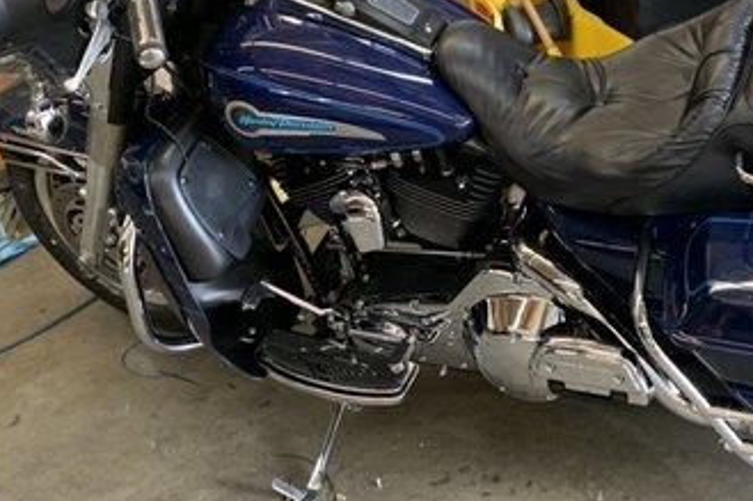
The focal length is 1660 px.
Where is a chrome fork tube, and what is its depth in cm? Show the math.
Pixel: (99, 158)
Edge pixels: (92, 266), (111, 42)
Span in pixels = sqrt((111 - 92)^2 + (266 - 42)^2) = 225 px
Physical span: about 36.9 cm
Distance = focal length * physical span / span in pixels = 1660 * 36.9 / 225 = 272.2 cm
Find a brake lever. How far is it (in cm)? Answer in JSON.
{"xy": [94, 42], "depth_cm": 250.3}
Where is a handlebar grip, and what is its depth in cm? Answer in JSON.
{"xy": [147, 28], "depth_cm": 240.6}
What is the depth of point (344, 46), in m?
2.64
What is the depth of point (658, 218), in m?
2.55
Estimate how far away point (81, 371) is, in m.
3.30
